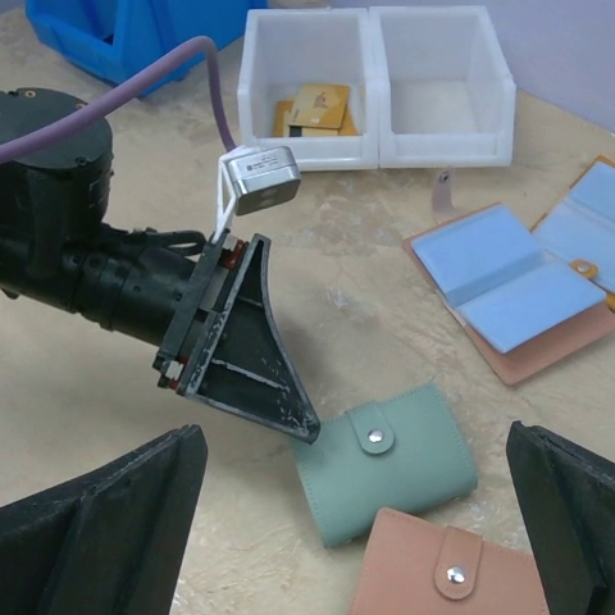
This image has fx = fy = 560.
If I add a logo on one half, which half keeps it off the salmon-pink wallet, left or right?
Left
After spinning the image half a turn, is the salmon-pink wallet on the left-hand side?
Yes
